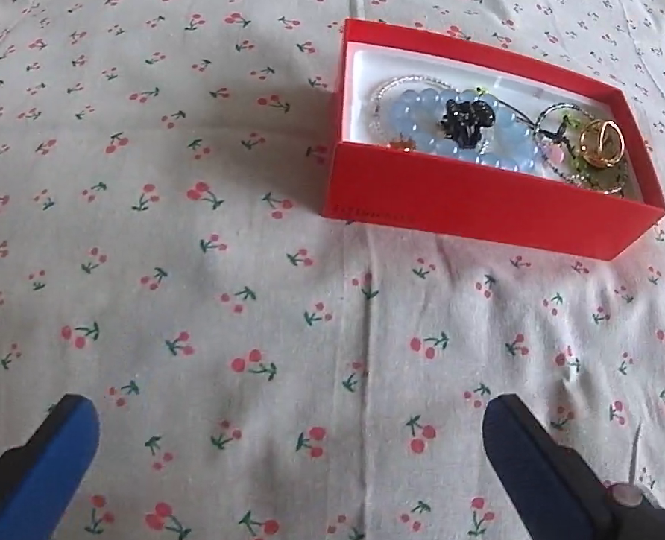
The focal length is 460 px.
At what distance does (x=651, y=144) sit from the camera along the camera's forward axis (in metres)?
0.288

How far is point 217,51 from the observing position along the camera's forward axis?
0.877 feet

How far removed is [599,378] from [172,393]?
207 mm

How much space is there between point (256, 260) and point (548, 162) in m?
0.156

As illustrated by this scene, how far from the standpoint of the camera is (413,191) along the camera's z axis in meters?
0.203

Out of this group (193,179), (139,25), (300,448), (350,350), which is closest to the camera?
(300,448)

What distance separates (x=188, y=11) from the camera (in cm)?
27.8

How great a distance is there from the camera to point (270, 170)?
0.231 m

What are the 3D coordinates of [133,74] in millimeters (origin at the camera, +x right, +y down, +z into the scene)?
(-125, -127, 254)

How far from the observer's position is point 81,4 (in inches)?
11.05

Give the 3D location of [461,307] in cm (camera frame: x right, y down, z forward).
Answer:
(6.1, 1.7, 21.1)

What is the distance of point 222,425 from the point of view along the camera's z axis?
6.88 inches

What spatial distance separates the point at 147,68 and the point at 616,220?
0.947 ft

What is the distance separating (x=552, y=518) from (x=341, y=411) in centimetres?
11.9

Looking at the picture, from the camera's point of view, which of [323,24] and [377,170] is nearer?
[377,170]

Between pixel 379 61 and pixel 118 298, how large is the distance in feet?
0.585

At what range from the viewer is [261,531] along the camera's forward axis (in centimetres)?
15.4

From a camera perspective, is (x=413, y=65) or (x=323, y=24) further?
(x=323, y=24)

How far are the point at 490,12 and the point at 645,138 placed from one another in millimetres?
162

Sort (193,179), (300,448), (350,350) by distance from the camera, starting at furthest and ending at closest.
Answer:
1. (193,179)
2. (350,350)
3. (300,448)

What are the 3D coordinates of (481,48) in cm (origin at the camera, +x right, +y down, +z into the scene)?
(8.5, -12.2, 22.4)

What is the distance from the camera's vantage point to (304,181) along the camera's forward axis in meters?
0.234

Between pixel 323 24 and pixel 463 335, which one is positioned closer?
pixel 463 335
